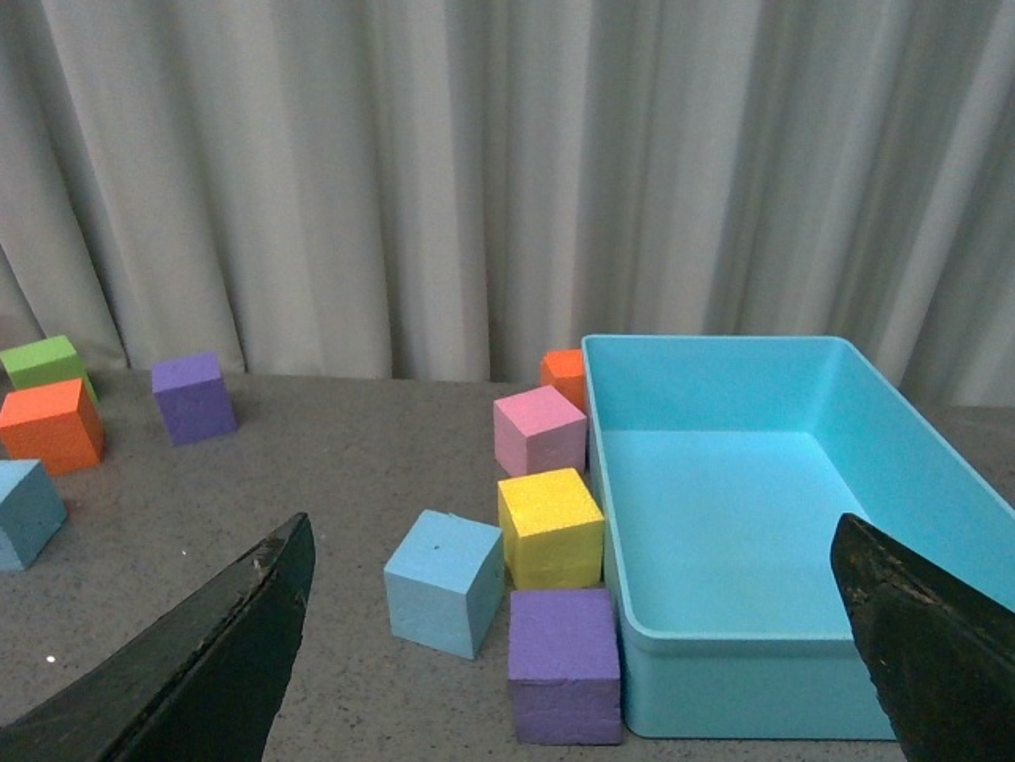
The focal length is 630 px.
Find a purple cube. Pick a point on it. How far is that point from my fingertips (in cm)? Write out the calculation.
Where the fingertips would meet: at (558, 530), depth ≈ 10.0 cm
Purple cube: at (562, 634), depth ≈ 34.2 cm
Forward = object depth - fingertip depth = 34.2 - 10.0 = 24.2 cm
Right of the fingertips ≈ 2.1 cm
Down from the fingertips ≈ 11.1 cm
Distance = √(forward² + right² + down²) = √(24.2² + 2.1² + 11.1²) = 26.7 cm
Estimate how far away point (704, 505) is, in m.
0.516
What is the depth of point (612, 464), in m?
0.563
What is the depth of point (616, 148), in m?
0.621
